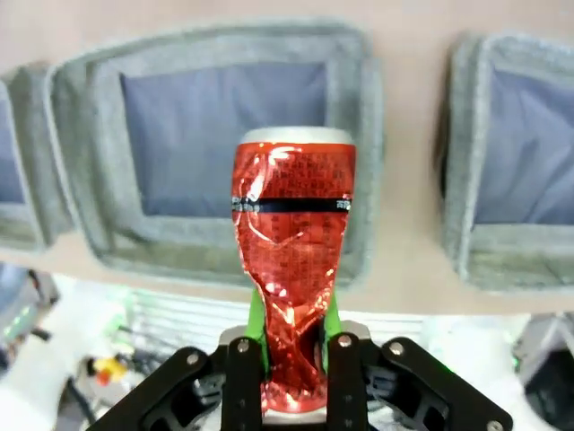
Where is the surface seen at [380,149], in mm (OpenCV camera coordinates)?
(69, -53, 223)

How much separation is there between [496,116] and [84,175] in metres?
0.411

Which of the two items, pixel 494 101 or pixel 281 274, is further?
pixel 494 101

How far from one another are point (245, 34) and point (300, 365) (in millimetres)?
246

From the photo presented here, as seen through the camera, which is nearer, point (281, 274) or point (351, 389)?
point (351, 389)

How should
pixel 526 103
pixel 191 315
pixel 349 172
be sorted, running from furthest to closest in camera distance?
pixel 191 315 → pixel 526 103 → pixel 349 172

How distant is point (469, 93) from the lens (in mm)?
207

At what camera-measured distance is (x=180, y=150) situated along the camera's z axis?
32.1 centimetres

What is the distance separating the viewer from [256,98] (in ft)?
0.941

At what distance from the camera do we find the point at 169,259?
339 millimetres

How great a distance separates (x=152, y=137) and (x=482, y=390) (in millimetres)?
577

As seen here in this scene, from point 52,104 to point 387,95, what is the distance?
30.6 cm

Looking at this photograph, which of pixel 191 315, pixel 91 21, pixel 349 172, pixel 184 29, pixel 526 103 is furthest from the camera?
pixel 191 315

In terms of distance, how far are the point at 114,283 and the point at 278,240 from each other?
0.411 metres

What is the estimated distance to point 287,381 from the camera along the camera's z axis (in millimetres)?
122

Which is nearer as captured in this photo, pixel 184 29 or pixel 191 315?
pixel 184 29

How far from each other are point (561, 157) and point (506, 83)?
0.358 feet

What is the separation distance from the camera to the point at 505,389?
0.382m

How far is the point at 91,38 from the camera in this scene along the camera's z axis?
0.914 ft

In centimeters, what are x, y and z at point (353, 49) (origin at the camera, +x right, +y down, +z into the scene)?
(5.4, -13.5, 22.7)

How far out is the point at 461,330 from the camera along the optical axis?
51.7 centimetres

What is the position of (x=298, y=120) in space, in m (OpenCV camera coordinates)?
(0.014, -0.095, 0.291)

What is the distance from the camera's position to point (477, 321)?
51.2 cm
